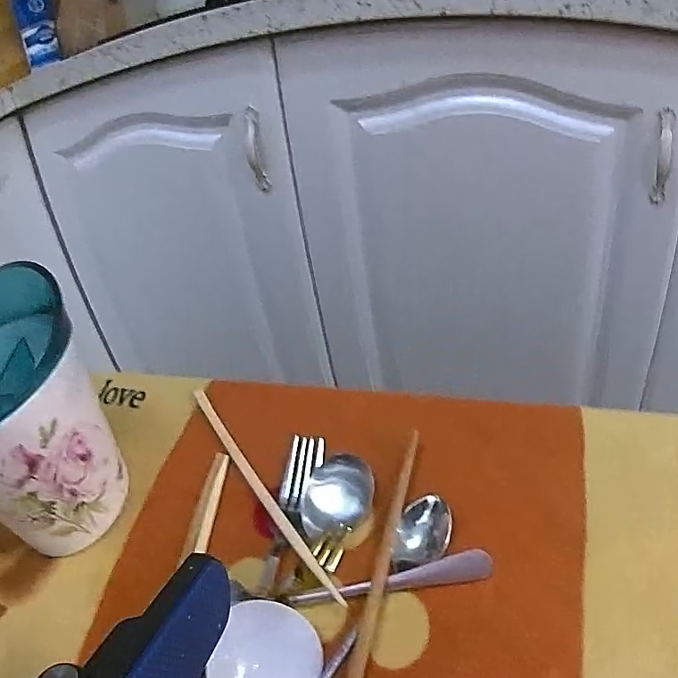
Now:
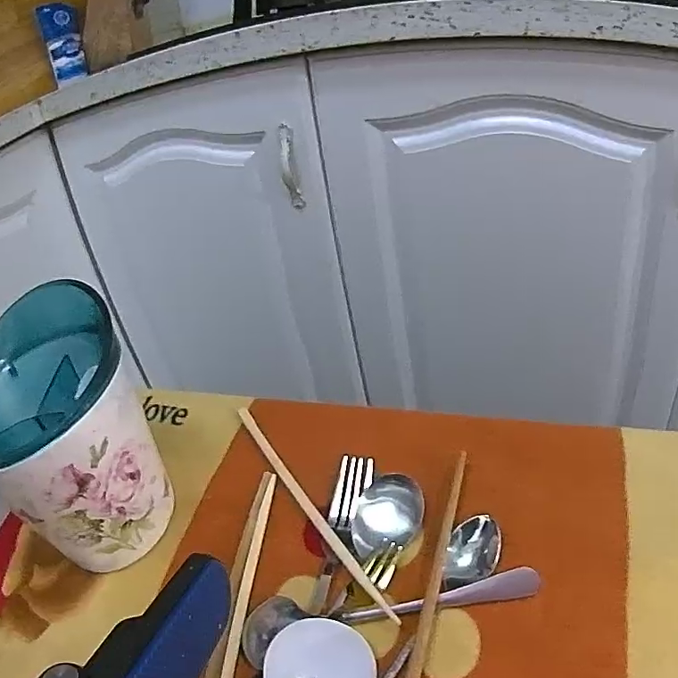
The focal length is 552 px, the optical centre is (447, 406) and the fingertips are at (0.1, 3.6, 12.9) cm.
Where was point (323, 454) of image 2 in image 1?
[275, 435]
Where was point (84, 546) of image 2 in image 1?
[37, 529]
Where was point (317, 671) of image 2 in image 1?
[260, 655]
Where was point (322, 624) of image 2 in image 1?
[267, 607]
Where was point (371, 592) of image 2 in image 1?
[318, 575]
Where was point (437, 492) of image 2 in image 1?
[388, 472]
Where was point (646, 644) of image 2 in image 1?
[601, 631]
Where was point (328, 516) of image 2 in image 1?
[279, 497]
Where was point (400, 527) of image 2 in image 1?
[349, 508]
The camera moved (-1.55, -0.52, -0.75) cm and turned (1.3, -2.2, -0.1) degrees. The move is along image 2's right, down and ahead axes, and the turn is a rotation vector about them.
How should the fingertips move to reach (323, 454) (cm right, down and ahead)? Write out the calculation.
Same point in image 1: (275, 435)
Lens distortion: too large to triangulate
Depth ≈ 35.2 cm
Right of the camera ≈ -8.1 cm
Down from the camera ≈ 3.1 cm
Offset = (right, down, depth) - fingertips = (-8.1, 3.1, 35.2) - (0.1, 3.6, 12.9) = (-8.2, -0.5, 22.3) cm
Between the fingers? no
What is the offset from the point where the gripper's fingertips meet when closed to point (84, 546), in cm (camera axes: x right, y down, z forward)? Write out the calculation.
Same point in image 1: (37, 529)
Lens distortion: too large to triangulate
Depth ≈ 26.2 cm
Right of the camera ≈ -21.0 cm
Down from the camera ≈ 8.1 cm
Offset = (right, down, depth) - fingertips = (-21.0, 8.1, 26.2) - (0.1, 3.6, 12.9) = (-21.1, 4.5, 13.3) cm
Between the fingers? no
